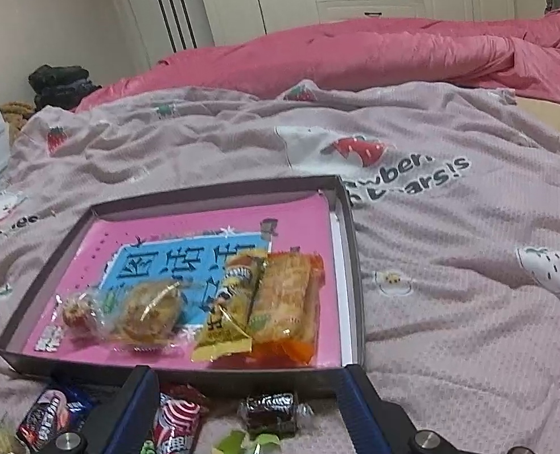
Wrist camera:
So how far away from us is the pink quilt @ 397,54 in this picture? No need to be exact. Reply in plain English.
Measured from the camera, the pink quilt @ 397,54 is 687 mm away.
Would the surface at 147,32 be farther from the viewpoint than the surface at 309,96? True or false?
True.
How far does the surface at 122,192 lie from the point of view of this shot? No need to be exact. Reply in plain English.
The camera depth at the surface at 122,192 is 459 mm.
Point to the shallow dark box.
354,281
Can the camera see the yellow-orange packet right now? True or false?
True.
